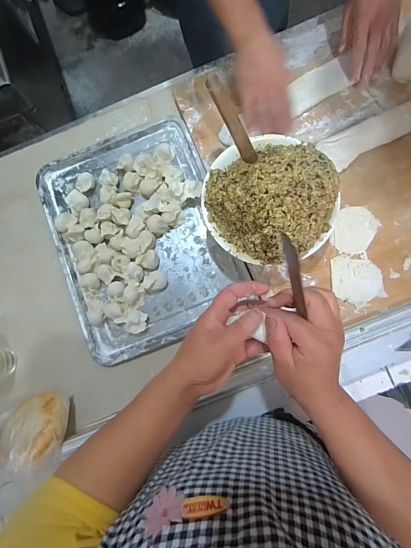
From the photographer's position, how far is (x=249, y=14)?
0.446 metres

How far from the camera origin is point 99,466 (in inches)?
12.05

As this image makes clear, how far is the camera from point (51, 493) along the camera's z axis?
28.8 centimetres

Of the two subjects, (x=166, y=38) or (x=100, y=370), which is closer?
(x=100, y=370)

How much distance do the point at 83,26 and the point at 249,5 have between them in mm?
1663

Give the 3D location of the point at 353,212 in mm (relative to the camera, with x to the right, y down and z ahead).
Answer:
(270, -111, 540)

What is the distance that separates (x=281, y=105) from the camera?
53.0cm

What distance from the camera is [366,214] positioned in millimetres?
539

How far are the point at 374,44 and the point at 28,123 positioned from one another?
77.3cm

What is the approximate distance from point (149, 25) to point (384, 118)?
155.0 centimetres

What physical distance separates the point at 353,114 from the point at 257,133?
193mm

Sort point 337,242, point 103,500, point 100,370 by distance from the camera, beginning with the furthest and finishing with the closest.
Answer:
point 100,370
point 337,242
point 103,500

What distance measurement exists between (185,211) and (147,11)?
5.221 ft

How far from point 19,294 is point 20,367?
0.146 m

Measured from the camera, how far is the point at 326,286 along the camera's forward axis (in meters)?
0.530

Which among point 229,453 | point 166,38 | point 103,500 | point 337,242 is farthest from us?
point 166,38

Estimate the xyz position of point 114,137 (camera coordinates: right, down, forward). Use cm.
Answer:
(-19.1, -28.6, 62.4)

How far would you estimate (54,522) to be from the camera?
0.893 ft

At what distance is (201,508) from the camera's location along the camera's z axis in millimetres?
246

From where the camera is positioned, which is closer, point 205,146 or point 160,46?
point 205,146

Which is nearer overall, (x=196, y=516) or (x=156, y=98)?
(x=196, y=516)

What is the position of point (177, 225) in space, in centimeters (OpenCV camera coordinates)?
(-5.7, -9.8, 59.3)

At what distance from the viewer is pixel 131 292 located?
22.21 inches
